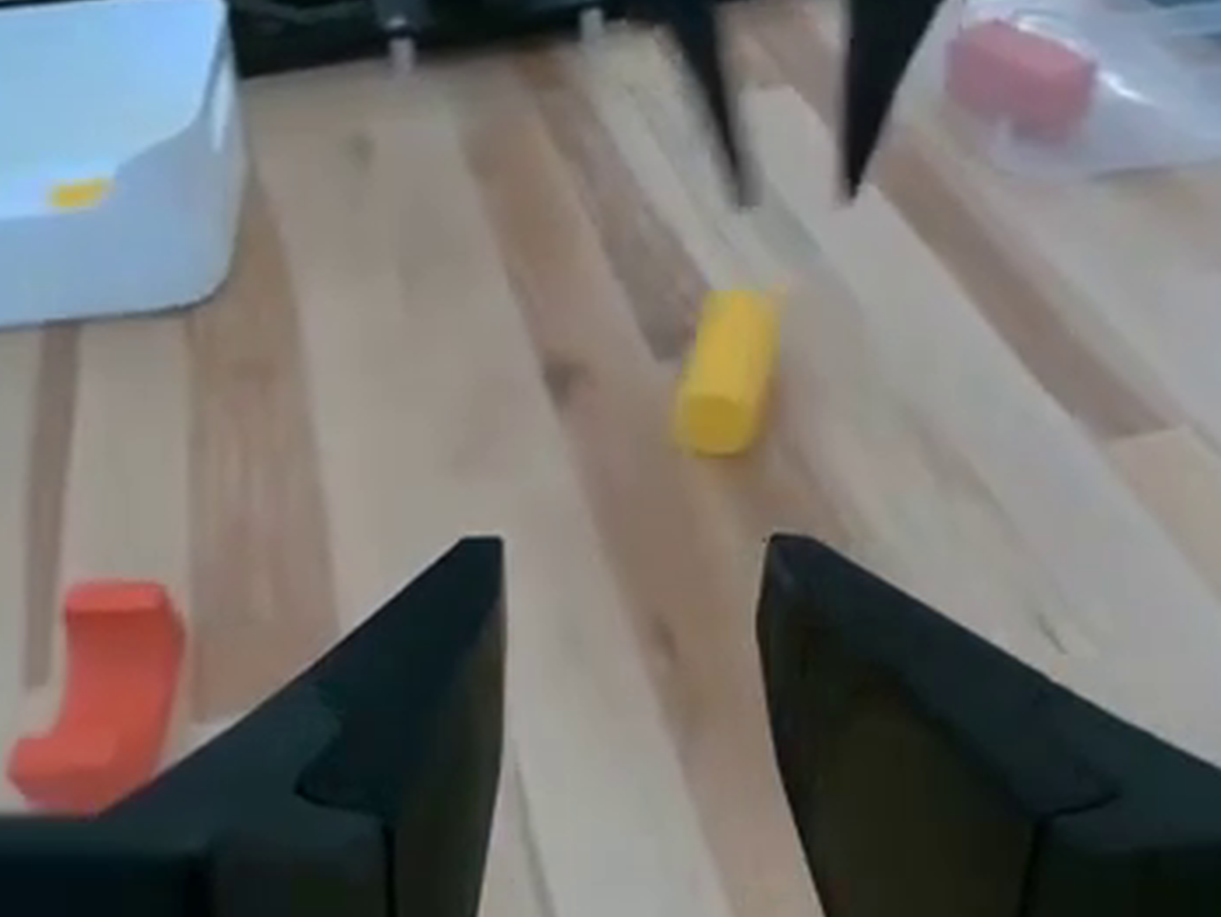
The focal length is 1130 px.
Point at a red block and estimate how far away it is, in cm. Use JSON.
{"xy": [1023, 68], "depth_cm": 48.8}
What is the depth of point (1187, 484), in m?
0.376
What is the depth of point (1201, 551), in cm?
35.5
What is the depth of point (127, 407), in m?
0.434
